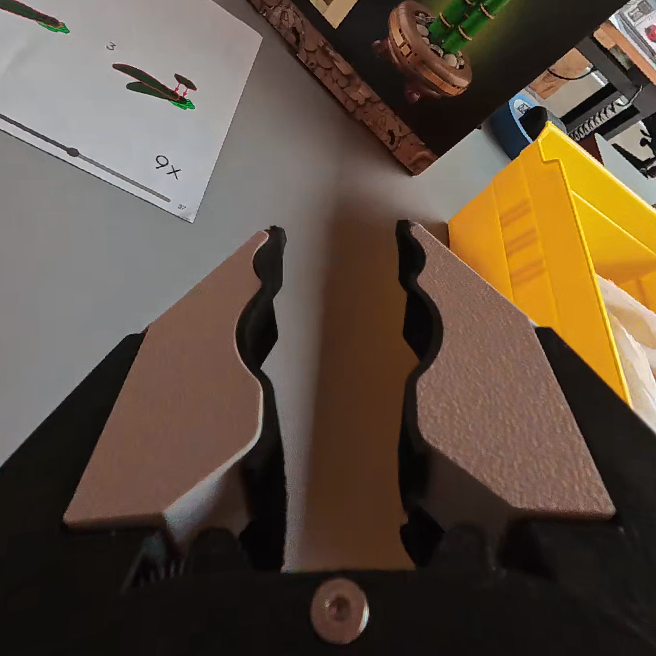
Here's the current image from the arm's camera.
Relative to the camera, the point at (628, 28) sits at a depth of 157.9 cm.
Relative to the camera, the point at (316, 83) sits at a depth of 33.8 cm.
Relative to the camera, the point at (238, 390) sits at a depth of 8.3 cm.
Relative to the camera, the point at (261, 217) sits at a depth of 26.3 cm.
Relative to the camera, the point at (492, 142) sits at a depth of 47.9 cm.
